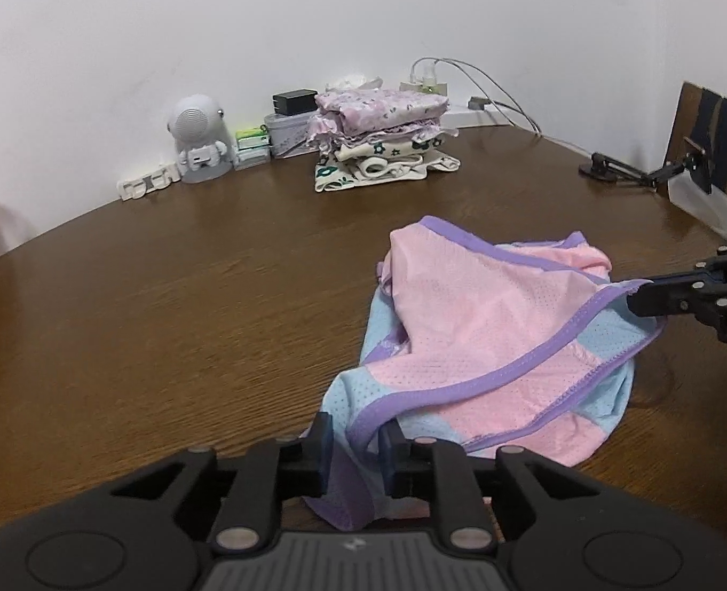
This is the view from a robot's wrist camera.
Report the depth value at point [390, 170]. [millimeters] 457 millimeters
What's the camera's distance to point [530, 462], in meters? 0.085 meters
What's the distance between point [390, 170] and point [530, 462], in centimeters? 41.7 centimeters
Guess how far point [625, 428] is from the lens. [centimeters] 17.9 centimeters
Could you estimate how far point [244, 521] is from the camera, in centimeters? 6.0 centimeters
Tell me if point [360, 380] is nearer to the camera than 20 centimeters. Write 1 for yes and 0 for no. 1
